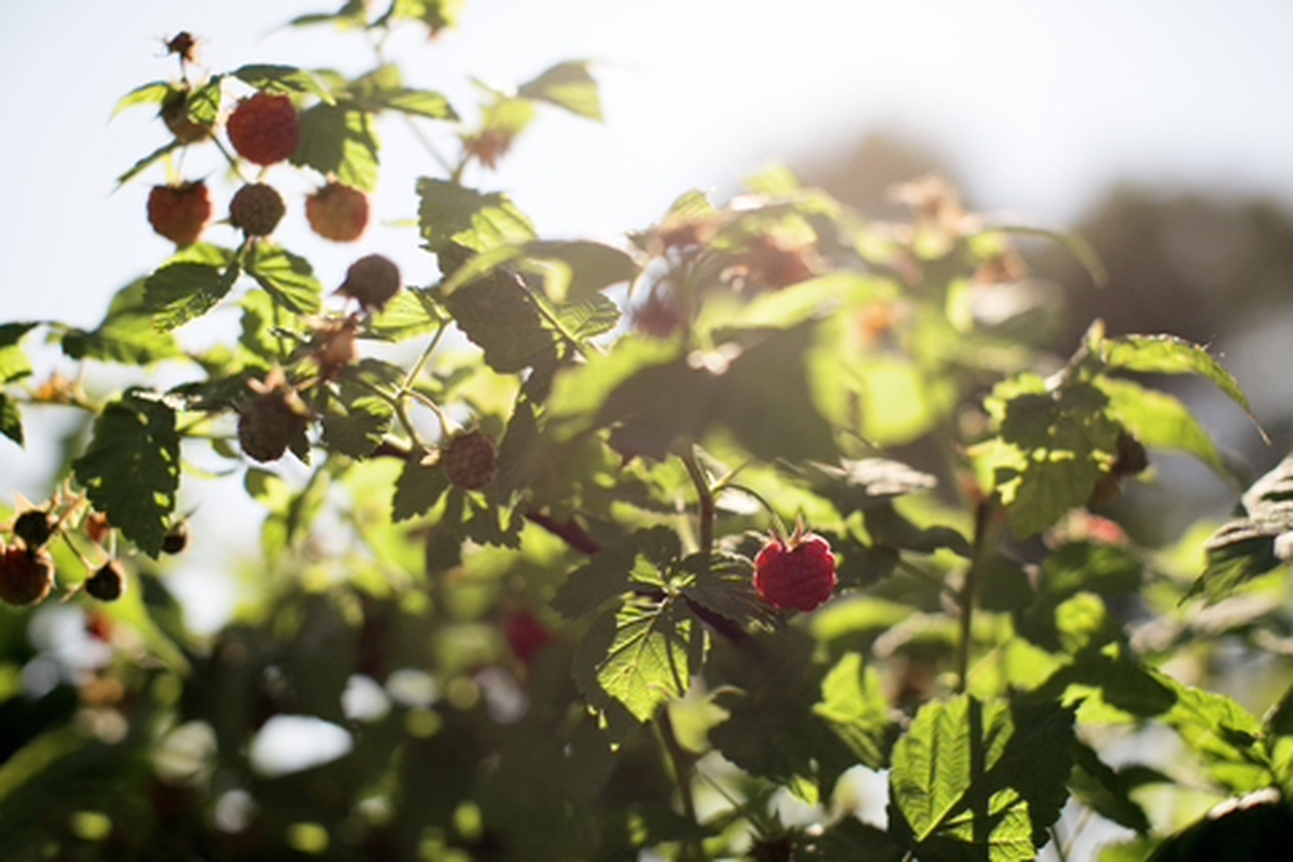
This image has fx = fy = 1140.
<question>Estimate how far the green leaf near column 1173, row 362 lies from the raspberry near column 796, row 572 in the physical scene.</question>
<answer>11.1 cm.</answer>
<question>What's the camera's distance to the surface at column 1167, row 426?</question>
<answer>30.5 cm.</answer>
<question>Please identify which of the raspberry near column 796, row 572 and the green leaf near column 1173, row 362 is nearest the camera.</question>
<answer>The raspberry.</answer>
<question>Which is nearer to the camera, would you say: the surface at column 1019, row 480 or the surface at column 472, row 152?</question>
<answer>The surface at column 1019, row 480.</answer>
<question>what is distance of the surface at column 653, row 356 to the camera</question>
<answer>18.9 cm.</answer>
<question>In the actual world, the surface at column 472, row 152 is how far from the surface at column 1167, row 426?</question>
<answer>20.3 cm.</answer>
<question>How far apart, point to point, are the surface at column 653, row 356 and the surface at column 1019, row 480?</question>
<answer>12.1 cm.</answer>
